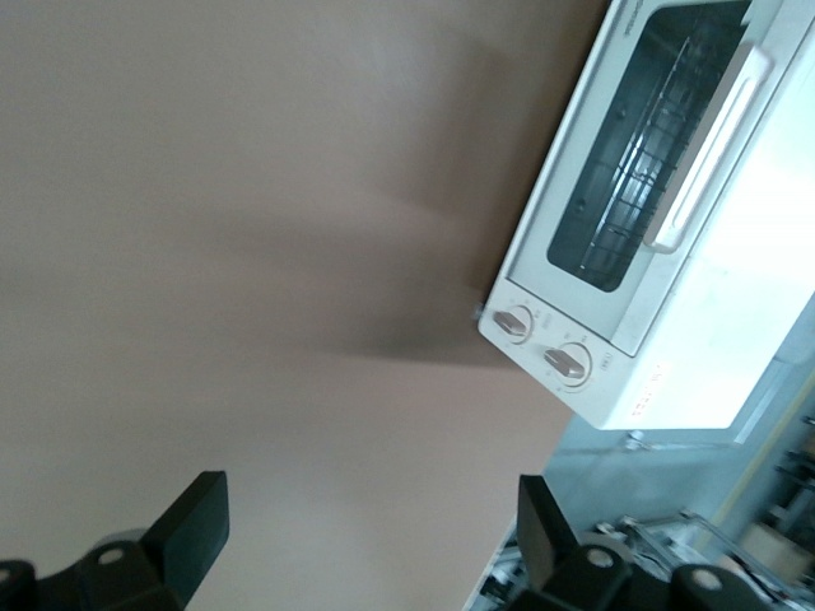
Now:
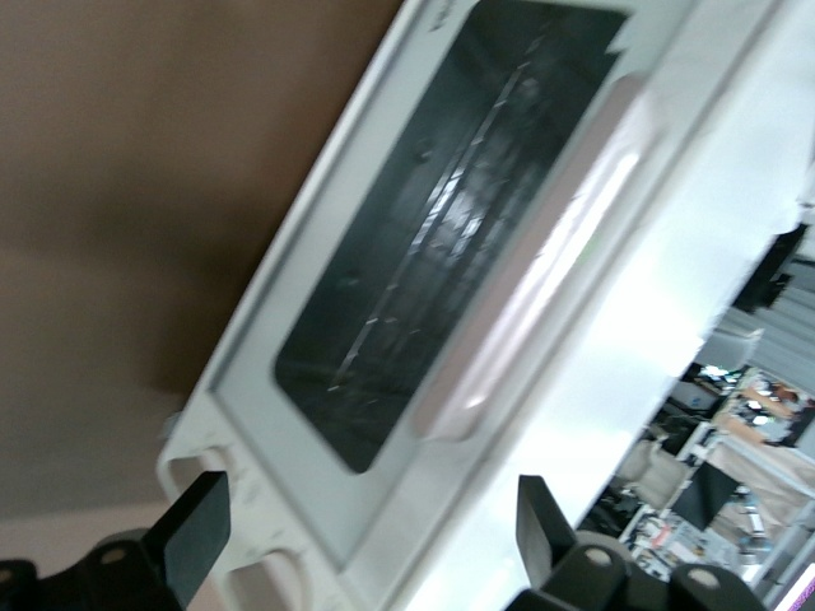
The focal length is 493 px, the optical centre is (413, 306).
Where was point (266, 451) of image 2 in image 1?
[551, 298]
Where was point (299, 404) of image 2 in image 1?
[568, 268]
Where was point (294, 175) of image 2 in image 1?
[540, 144]
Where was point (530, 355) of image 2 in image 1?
[707, 198]
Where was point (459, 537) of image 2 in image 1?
[677, 303]
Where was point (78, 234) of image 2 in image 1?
[441, 193]
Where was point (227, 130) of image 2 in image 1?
[505, 124]
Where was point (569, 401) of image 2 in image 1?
[737, 225]
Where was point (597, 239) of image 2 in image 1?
[739, 129]
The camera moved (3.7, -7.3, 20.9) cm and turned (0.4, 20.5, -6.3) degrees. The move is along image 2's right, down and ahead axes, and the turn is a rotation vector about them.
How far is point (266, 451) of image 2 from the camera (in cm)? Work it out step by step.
Same point in image 1: (551, 298)
Lens distortion: small
Without the rotation = (551, 298) rotated by (-0.4, -20.5, 6.3) degrees = (371, 307)
Shift in y = 307 - 451 = -144 px
Pixels from centre = 307 - 306 = 1 px
Depth = (focal length × move down - pixels from centre × move ahead) / shift = (493 × (-7.3) - 1 × 20.9) / (-144) = (-3598.9 - 20.9) / (-144) = -3619.8 / (-144) = 25.1 cm
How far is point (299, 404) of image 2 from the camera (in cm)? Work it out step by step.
Same point in image 1: (568, 268)
Lens distortion: small
Without the rotation = (568, 268) rotated by (-0.4, -20.5, 6.3) degrees = (390, 280)
Shift in y = 280 - 404 = -124 px
Pixels from centre = 280 - 306 = -26 px
Depth = (focal length × move down - pixels from centre × move ahead) / shift = (493 × (-7.3) - (-26) × 20.9) / (-124) = (-3598.9 - (-543.4)) / (-124) = -3055.5 / (-124) = 24.6 cm
